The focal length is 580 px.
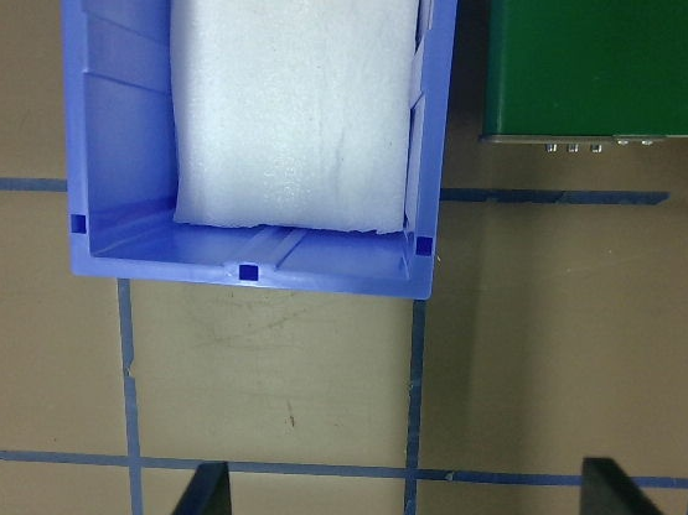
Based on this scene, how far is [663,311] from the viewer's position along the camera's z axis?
0.458 meters

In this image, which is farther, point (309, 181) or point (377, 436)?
point (377, 436)

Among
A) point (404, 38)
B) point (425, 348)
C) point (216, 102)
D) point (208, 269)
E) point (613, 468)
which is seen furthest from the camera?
point (425, 348)

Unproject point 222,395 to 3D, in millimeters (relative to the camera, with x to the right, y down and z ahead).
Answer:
(-106, 121, 509)

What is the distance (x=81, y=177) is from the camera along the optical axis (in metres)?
0.334

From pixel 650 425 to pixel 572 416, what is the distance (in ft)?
0.220

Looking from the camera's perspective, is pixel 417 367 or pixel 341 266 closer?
pixel 341 266

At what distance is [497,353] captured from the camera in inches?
18.85

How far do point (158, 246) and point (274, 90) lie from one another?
0.132 metres

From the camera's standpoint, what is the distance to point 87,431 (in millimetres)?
529

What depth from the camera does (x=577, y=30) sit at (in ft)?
1.130

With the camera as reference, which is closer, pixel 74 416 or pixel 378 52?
pixel 378 52

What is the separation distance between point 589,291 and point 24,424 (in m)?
0.508

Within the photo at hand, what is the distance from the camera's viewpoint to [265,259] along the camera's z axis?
34.5 centimetres

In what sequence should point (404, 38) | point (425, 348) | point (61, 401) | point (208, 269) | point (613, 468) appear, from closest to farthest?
point (613, 468), point (208, 269), point (404, 38), point (425, 348), point (61, 401)

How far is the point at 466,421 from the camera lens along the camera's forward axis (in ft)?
1.629

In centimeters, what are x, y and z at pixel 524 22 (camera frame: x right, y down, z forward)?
(10.8, -14.1, 34.5)

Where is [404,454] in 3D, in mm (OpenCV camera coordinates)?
(54, 175, 510)

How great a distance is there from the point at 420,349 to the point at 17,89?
0.378 metres

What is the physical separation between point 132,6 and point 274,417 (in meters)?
0.337

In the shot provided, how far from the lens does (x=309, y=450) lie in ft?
1.693

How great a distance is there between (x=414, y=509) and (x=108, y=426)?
0.941 ft

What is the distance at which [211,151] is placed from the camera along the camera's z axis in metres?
0.416
